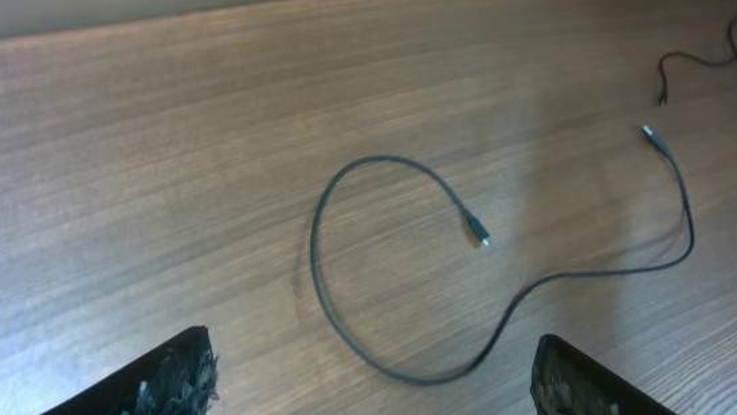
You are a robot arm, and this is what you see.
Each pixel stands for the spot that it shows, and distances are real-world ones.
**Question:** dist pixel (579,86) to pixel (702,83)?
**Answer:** 22.1 centimeters

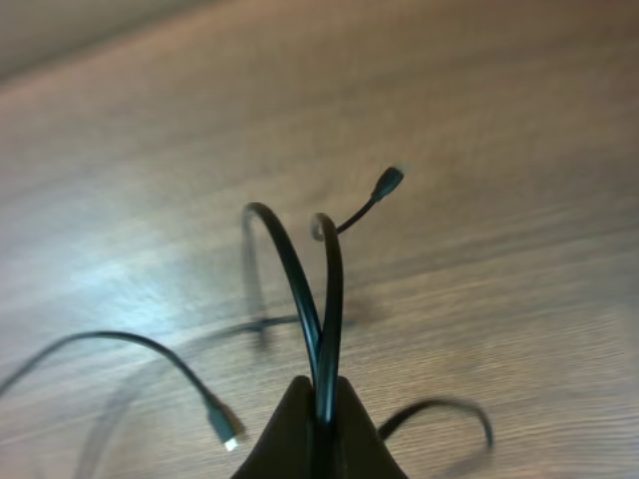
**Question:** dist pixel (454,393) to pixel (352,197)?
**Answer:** 15.0 centimeters

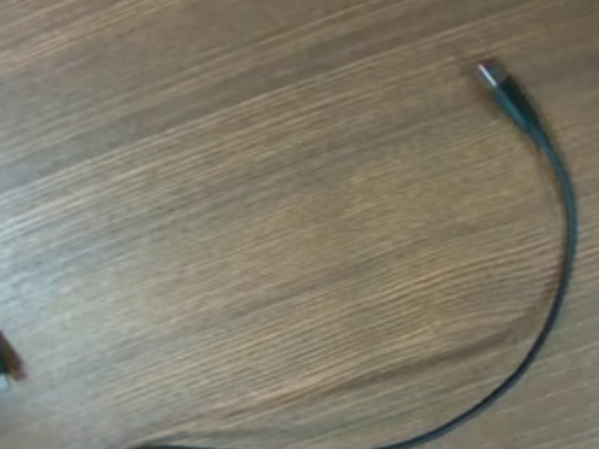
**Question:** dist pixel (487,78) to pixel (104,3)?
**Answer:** 19.3 centimeters

